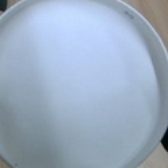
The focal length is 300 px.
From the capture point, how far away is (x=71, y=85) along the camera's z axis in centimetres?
8.0

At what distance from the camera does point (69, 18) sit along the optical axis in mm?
79

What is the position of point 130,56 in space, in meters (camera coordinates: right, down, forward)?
(0.012, -0.008, 0.082)

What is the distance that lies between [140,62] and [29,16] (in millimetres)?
33

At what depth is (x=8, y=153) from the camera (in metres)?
0.077

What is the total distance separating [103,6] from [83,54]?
1.4 cm

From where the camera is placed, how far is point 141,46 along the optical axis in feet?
0.271

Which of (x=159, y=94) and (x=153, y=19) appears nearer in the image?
(x=159, y=94)

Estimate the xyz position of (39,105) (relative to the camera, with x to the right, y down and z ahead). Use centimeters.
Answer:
(-1.2, 0.6, 7.9)

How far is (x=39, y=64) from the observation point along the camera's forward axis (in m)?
0.079

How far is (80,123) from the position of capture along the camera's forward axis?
8.0cm

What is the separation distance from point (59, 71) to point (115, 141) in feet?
0.078

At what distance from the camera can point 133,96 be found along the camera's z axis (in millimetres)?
82

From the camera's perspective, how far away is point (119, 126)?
0.266 feet

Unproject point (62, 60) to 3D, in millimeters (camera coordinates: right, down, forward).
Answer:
(-6, -6, 79)

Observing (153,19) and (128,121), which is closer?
(128,121)

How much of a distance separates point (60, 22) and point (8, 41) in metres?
0.015

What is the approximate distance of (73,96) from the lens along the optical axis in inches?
3.14
